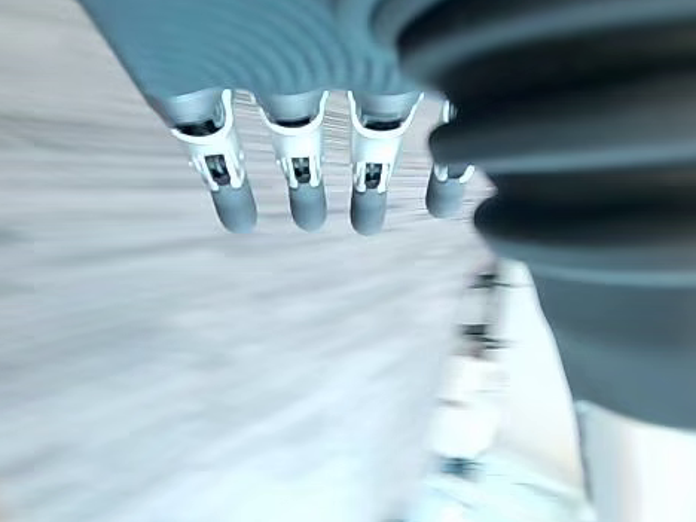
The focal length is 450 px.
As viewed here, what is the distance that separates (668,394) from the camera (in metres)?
0.09

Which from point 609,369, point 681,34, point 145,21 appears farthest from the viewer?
point 609,369

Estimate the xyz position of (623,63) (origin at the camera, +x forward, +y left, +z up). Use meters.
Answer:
(0.054, -0.032, 0.023)

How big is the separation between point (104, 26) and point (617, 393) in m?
0.12

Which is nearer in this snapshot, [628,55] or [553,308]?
[628,55]

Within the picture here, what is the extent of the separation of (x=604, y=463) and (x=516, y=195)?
8.8 centimetres

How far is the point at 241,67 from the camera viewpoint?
0.273ft

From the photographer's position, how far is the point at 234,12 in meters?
0.07

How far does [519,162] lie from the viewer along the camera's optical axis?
66 millimetres

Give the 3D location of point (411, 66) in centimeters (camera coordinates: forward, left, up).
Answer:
(6.8, -0.9, 2.9)

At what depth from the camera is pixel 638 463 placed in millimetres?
114

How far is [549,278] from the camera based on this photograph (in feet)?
0.32

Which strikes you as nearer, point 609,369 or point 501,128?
point 501,128

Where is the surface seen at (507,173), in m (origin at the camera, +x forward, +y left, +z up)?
(0.077, -0.027, 0.015)

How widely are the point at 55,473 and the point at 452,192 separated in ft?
1.07

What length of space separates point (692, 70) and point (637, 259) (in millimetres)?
25

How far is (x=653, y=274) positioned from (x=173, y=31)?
8.3 cm

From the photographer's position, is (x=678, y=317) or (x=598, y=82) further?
(x=678, y=317)

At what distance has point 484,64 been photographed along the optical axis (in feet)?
0.21

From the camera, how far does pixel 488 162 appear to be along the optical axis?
0.07 metres

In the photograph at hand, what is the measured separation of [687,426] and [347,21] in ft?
0.34

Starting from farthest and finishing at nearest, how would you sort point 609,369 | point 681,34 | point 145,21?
point 609,369 > point 145,21 > point 681,34

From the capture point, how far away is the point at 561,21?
0.170 feet
